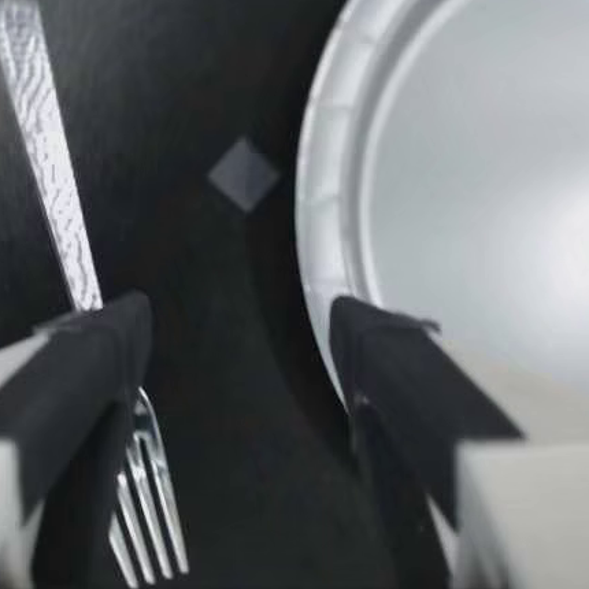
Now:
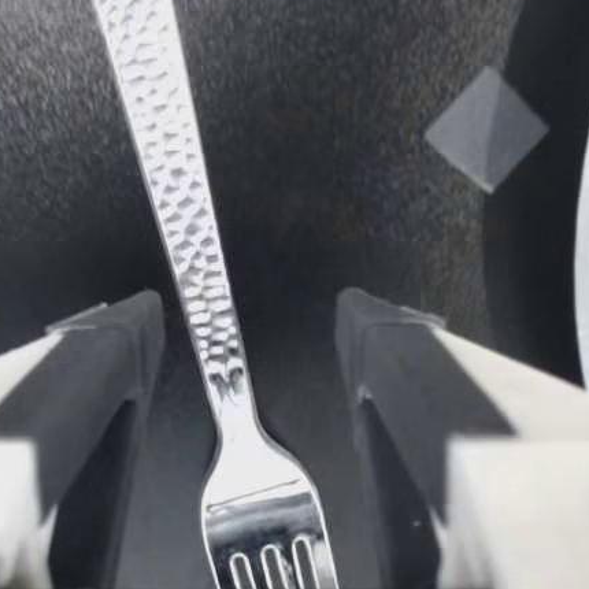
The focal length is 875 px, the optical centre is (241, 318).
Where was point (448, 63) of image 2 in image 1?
[218, 135]
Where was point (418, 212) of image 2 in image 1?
[207, 223]
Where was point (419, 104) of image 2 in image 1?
[206, 155]
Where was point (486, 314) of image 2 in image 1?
[255, 287]
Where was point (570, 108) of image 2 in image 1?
[292, 162]
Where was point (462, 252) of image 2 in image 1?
[236, 248]
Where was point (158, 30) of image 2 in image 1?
[46, 112]
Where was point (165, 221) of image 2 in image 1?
[51, 226]
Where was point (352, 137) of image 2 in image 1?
[164, 177]
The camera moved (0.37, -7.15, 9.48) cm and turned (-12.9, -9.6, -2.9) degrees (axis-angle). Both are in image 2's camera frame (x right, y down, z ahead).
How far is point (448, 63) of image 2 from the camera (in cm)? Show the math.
Same point in image 1: (218, 135)
Lens distortion: small
Without the rotation = (218, 135) rotated by (12.9, 9.6, 2.9) degrees = (386, -86)
Shift in y = -86 − 63 = -149 px
Pixels from centre = -86 − 318 = -404 px
Depth = (focal length × move down − pixels from centre × move ahead) / shift = (875 × (-7.15) − (-404) × 9.48) / (-149) = (-6256.25 − (-3829.92)) / (-149) = -2426.33 / (-149) = 16.3 cm
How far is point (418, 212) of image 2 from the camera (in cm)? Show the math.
Same point in image 1: (207, 223)
Lens distortion: small
Without the rotation = (207, 223) rotated by (12.9, 9.6, 2.9) degrees = (367, 15)
Shift in y = 15 − 212 = -197 px
Pixels from centre = 15 − 318 = -303 px
Depth = (focal length × move down − pixels from centre × move ahead) / shift = (875 × (-7.15) − (-303) × 9.48) / (-197) = (-6256.25 − (-2872.44)) / (-197) = -3383.81 / (-197) = 17.2 cm
